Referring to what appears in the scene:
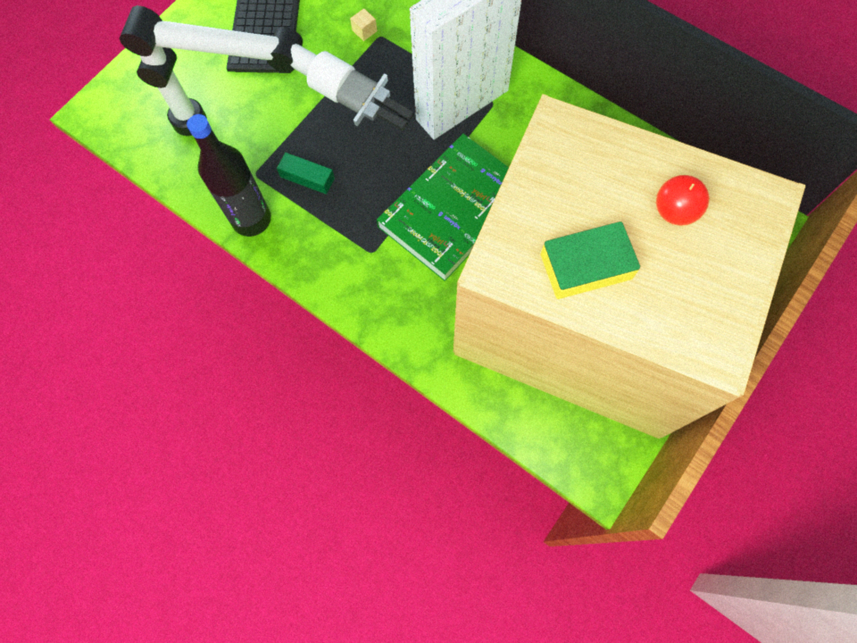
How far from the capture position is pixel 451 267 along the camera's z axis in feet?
3.992

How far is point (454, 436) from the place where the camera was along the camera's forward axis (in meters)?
1.871

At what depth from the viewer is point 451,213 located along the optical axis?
1.251 m

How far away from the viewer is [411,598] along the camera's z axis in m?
1.741

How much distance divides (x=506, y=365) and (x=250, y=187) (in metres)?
0.522

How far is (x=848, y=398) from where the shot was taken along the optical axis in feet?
6.189

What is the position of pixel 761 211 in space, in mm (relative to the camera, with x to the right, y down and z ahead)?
(445, -147, 918)

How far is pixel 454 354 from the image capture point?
3.923 ft

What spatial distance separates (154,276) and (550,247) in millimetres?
1518

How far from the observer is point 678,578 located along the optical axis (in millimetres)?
1747

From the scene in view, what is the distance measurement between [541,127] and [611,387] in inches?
15.23

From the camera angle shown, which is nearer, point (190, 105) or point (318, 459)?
point (190, 105)

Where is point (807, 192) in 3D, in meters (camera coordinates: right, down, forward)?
(0.763, -0.260, 1.385)

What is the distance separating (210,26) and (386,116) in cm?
51.3

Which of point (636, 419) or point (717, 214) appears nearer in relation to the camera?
point (717, 214)

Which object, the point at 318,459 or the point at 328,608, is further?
the point at 318,459

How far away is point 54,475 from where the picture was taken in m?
1.855
